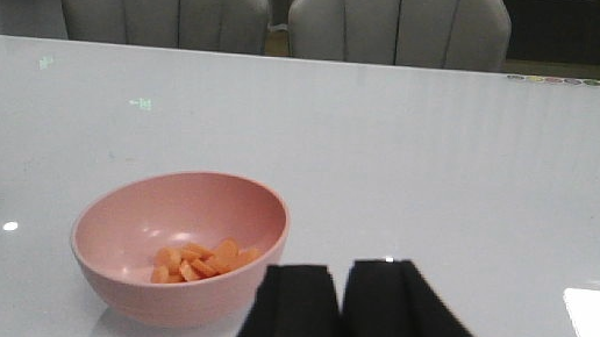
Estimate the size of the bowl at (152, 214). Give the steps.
Physical span ~ 12.2 cm
Edges: (72, 249), (283, 249)
Span in the image = 283 - 72 = 211 px
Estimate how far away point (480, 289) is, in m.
0.409
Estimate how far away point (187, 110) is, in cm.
69.3
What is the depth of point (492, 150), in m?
0.632
